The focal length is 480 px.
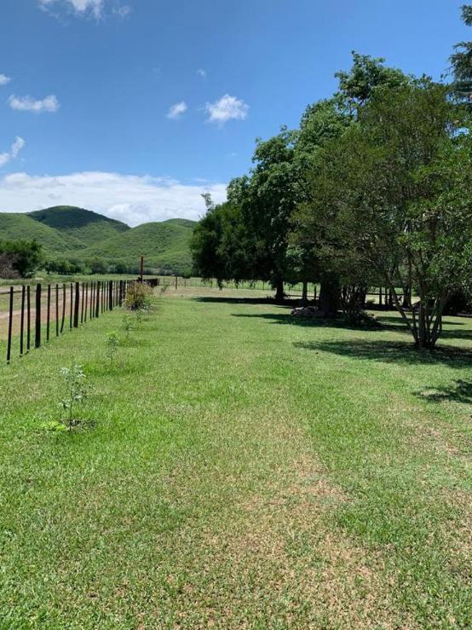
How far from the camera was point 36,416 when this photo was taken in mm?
5500

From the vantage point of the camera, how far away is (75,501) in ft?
11.8

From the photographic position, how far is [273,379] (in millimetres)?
8027

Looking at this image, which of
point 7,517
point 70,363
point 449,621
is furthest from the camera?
point 70,363

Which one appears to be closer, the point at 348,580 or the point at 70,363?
the point at 348,580

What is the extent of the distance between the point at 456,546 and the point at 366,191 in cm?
1091

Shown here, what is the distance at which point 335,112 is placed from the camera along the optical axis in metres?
23.8

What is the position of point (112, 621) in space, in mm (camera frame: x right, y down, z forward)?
(-599, 1482, 2431)

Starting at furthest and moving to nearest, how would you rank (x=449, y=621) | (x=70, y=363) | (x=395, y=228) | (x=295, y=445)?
(x=395, y=228), (x=70, y=363), (x=295, y=445), (x=449, y=621)

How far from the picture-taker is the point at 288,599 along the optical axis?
263 centimetres

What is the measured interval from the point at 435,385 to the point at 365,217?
6.05 meters

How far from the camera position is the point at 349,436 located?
208 inches

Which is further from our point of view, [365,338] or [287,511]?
[365,338]

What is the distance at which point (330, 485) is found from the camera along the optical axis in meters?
4.04

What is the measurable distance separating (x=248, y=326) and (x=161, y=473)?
1275 cm

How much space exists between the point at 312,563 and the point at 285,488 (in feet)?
3.40

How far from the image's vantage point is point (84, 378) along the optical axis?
7.14 meters

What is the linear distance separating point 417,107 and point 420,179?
112 inches

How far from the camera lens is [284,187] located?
867 inches

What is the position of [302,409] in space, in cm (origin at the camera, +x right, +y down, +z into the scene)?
(86, 122, 627)

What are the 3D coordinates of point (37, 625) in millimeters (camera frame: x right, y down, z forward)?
(-941, 1465, 2385)

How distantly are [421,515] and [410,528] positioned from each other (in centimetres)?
25

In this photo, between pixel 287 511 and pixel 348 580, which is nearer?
pixel 348 580
